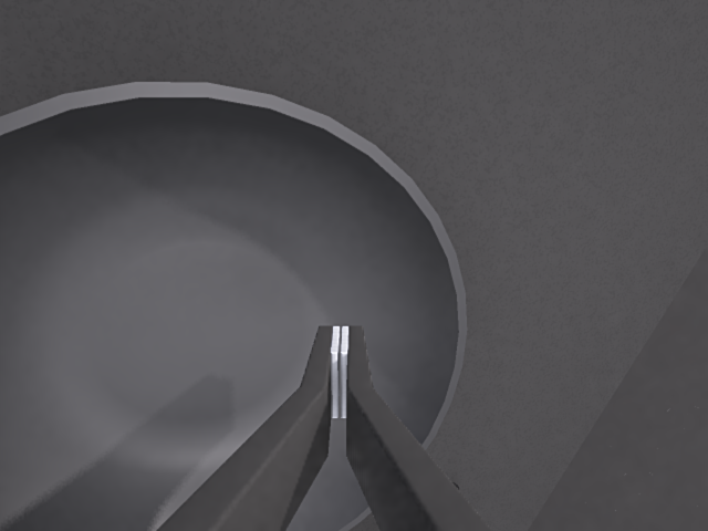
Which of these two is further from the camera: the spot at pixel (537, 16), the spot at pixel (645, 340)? The more distant is the spot at pixel (645, 340).
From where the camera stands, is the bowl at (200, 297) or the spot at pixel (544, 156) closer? the bowl at (200, 297)
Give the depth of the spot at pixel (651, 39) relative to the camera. Somewhere near 17.5 cm.
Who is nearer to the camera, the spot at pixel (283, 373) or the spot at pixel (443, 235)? The spot at pixel (443, 235) sits closer.
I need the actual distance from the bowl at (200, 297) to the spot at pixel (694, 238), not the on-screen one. Somewhere around 22.2 cm.
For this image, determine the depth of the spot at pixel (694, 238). The spot at pixel (694, 238) sits about 22.4 cm away.
